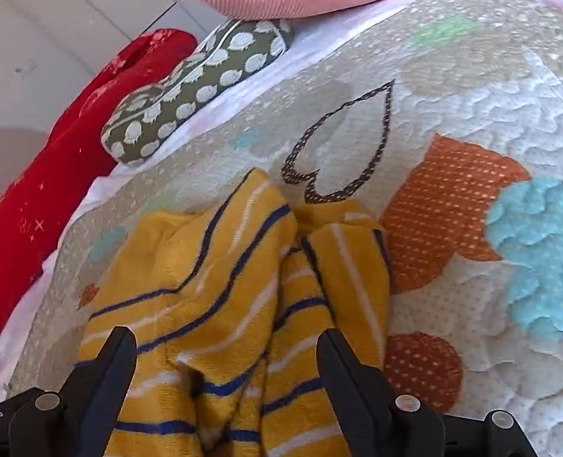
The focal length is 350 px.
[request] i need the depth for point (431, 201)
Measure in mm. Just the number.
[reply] 196
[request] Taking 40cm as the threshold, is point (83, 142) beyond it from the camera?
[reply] Yes
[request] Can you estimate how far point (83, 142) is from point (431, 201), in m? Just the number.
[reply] 0.796
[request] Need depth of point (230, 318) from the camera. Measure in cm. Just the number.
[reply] 15.5
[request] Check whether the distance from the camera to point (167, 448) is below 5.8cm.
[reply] No
